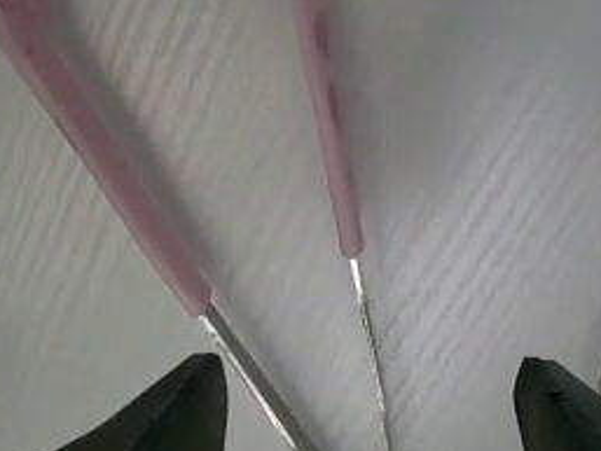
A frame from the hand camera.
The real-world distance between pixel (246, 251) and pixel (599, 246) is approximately 4 inches.
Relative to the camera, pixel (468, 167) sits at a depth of 9 inches.
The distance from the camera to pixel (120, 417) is 5 inches.
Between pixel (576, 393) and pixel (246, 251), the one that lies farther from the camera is pixel (246, 251).
